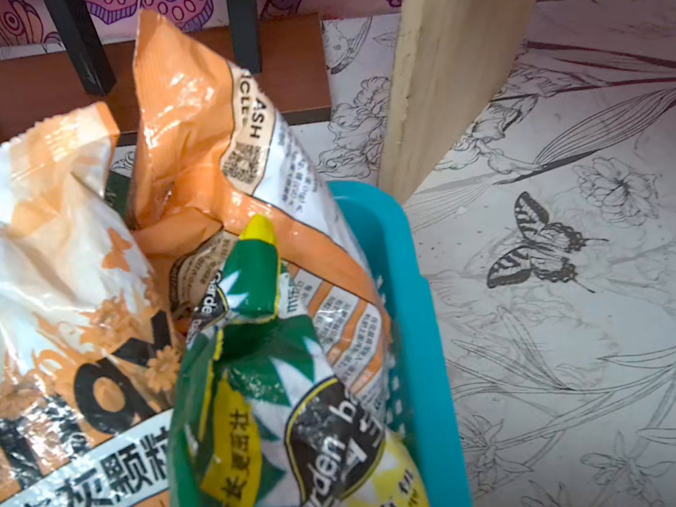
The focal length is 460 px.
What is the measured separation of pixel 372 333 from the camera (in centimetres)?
18.7

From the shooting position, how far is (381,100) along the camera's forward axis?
0.472 metres

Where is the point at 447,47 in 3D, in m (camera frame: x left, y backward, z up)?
(-0.061, -0.313, 0.115)

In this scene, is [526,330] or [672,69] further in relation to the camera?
[672,69]

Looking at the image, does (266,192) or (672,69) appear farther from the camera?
(672,69)

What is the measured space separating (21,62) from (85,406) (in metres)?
0.521

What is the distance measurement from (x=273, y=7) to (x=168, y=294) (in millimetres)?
494

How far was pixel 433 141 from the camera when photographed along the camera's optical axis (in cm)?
38.1

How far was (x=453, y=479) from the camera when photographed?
7.16 inches

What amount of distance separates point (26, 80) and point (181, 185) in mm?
438

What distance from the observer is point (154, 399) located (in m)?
0.125

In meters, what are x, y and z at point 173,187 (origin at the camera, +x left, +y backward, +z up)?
(0.062, -0.167, 0.023)

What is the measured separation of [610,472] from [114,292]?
293 millimetres

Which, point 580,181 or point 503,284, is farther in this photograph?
point 580,181

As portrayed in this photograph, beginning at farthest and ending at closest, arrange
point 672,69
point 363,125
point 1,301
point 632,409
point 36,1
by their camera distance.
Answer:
point 36,1 → point 672,69 → point 363,125 → point 632,409 → point 1,301

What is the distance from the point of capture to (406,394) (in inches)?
8.02

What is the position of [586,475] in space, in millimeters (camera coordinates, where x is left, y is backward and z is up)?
(-136, -288, -119)

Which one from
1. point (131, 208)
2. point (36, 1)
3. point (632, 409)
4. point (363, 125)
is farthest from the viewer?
point (36, 1)

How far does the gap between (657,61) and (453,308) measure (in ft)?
1.033

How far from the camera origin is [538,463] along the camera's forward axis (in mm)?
290

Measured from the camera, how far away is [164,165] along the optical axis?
0.160m

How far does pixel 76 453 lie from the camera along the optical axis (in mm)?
121

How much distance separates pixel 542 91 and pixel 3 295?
474 mm
